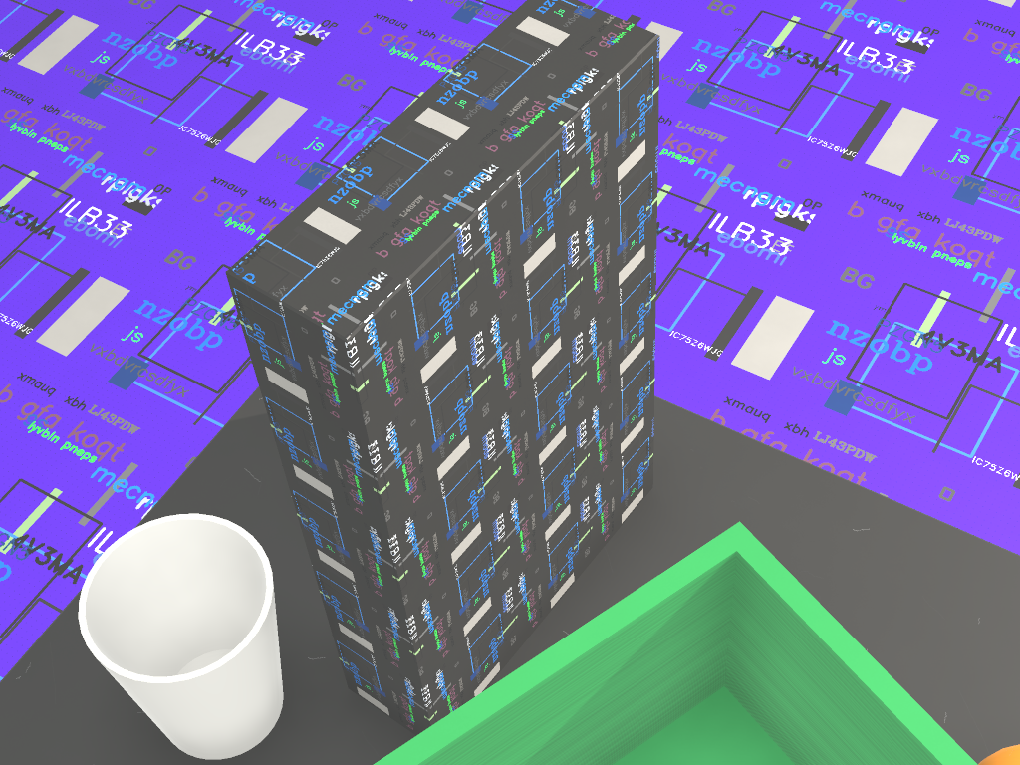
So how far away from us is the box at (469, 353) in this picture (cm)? The distance from the camera to the box at (469, 353) is 59 cm.
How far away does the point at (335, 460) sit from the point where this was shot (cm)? Measured from the camera, the point at (335, 460) is 59 cm away.
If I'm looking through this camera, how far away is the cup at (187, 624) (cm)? The estimated depth of the cup at (187, 624) from the camera is 76 cm.
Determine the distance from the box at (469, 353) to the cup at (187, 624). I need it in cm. The straight-line distance between the box at (469, 353) and the cup at (187, 624) is 25 cm.
